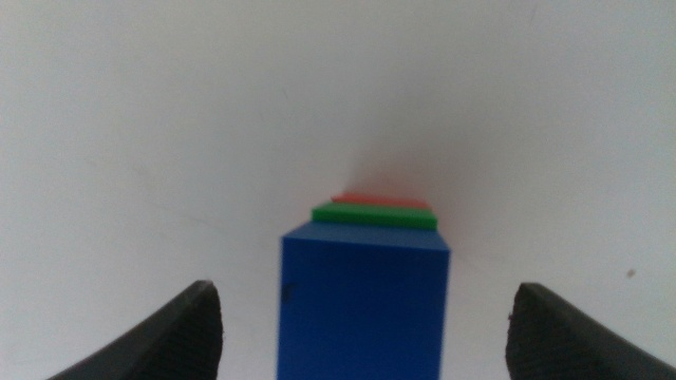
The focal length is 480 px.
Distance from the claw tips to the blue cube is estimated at 0.027 metres.
